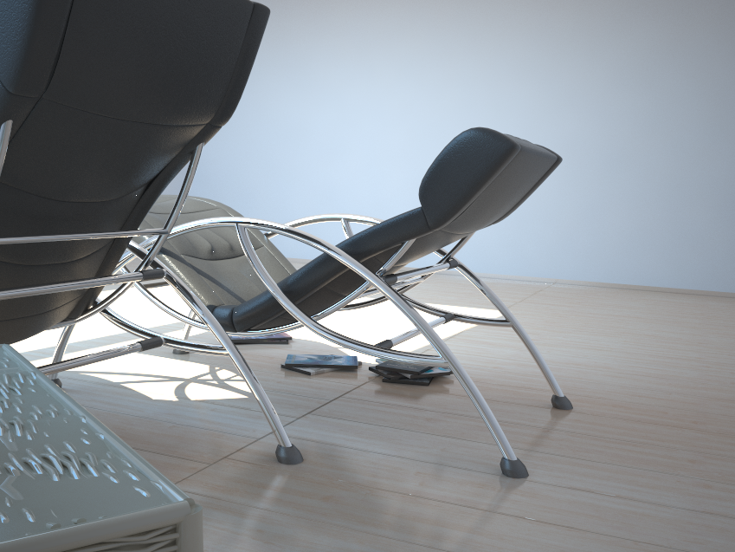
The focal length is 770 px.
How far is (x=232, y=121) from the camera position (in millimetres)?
8065

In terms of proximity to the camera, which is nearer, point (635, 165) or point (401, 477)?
point (401, 477)

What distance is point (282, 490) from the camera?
1.96 m

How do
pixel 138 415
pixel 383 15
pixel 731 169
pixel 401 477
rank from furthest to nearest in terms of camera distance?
pixel 383 15 → pixel 731 169 → pixel 138 415 → pixel 401 477

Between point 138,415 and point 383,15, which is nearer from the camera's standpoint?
point 138,415

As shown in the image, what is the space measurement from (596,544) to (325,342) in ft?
7.48

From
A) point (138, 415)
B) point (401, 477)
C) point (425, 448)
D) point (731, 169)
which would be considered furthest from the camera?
point (731, 169)

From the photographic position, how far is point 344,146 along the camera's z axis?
24.8ft

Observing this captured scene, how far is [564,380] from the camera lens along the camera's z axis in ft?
10.6

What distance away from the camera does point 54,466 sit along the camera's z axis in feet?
2.33

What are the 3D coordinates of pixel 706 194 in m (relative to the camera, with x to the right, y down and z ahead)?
(2.78, -0.67, 6.28)

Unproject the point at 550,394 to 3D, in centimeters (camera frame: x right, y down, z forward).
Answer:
(72, 46, 299)

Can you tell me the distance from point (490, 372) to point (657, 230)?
375 centimetres

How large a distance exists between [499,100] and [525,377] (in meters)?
4.19

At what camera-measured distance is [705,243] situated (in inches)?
249

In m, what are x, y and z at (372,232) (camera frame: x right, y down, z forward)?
(0.02, -0.13, 2.27)

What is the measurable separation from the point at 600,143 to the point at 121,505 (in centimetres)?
649

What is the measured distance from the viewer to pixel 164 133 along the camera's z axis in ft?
6.31

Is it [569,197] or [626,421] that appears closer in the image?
[626,421]

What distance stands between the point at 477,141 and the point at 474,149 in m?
0.02

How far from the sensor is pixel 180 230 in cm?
250

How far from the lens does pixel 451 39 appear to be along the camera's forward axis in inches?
277

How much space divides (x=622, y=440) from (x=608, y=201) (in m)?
4.49
